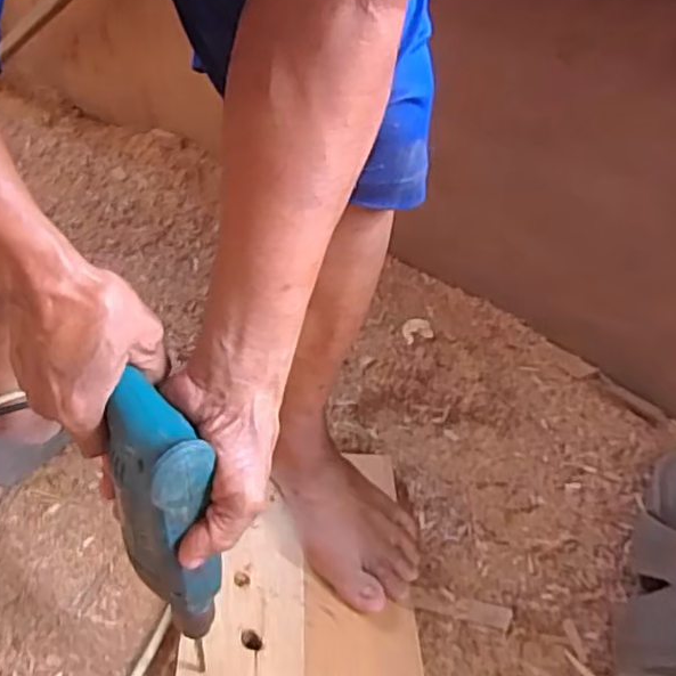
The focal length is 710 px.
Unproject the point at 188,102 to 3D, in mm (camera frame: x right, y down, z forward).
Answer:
(-270, -416, 1203)

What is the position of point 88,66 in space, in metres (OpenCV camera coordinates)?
(-0.521, -0.564, 1.373)

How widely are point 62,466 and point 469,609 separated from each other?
427 mm

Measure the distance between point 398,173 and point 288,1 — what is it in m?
0.139

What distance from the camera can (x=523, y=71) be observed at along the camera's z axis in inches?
30.41

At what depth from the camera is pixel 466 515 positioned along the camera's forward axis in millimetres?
773

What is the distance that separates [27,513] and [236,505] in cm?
38.9

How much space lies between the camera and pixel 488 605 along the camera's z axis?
2.286ft

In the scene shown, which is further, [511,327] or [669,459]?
[511,327]

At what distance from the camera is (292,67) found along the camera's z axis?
0.362 metres

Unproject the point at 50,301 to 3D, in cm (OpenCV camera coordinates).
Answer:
(-16.8, -2.2, 38.5)

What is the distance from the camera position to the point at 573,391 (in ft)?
2.852

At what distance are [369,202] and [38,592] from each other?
464 millimetres

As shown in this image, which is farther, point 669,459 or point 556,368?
point 556,368

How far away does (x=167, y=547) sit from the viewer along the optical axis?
16.69 inches

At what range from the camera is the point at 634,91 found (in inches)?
28.49

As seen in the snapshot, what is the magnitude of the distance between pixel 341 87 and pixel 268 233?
8.3 centimetres

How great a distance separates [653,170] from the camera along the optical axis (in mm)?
741

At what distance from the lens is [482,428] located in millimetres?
854

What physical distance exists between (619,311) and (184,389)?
52.4cm
